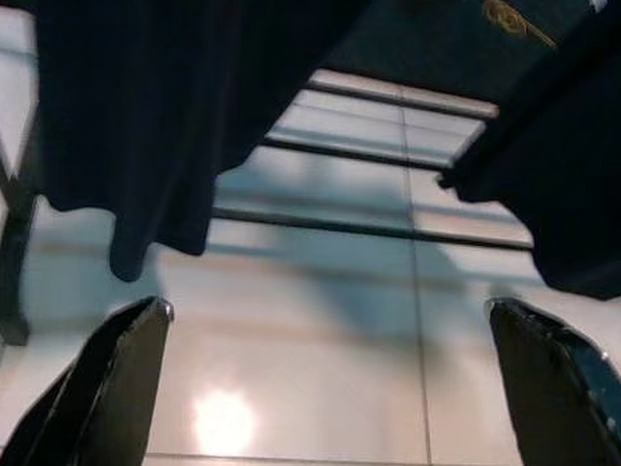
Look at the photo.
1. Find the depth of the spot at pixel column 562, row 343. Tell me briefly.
Approximately 8.7 centimetres.
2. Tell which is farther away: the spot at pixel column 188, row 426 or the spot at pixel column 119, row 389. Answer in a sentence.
The spot at pixel column 188, row 426 is further away.
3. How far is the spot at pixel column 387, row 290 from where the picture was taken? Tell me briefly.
Roughly 81.7 centimetres from the viewpoint.
